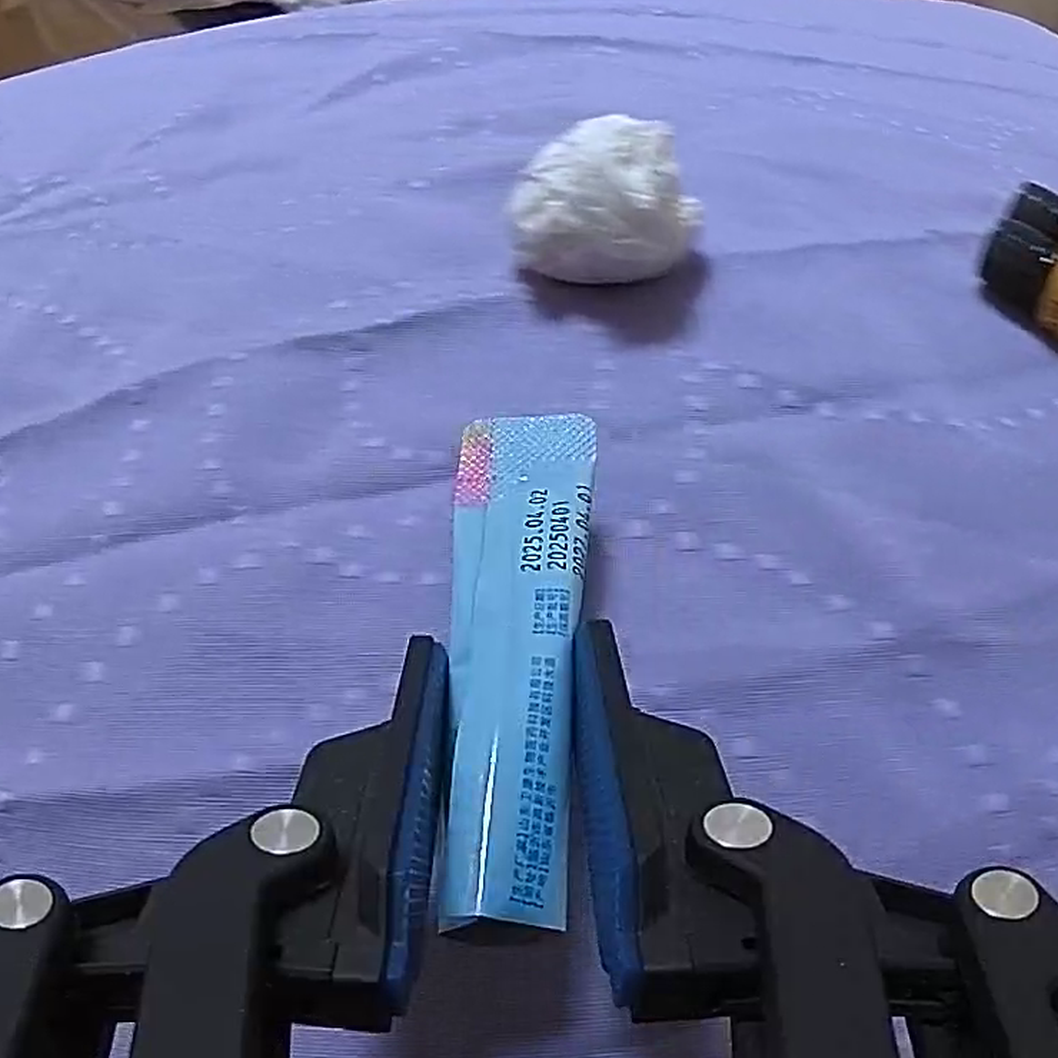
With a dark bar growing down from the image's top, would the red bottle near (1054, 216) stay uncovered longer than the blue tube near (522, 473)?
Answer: No.
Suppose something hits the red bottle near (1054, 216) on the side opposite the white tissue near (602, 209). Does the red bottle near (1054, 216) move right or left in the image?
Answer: Left.
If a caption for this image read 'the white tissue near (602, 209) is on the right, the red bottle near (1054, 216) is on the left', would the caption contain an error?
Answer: Yes.
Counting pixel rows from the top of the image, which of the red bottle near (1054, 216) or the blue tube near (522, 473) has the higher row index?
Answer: The blue tube.
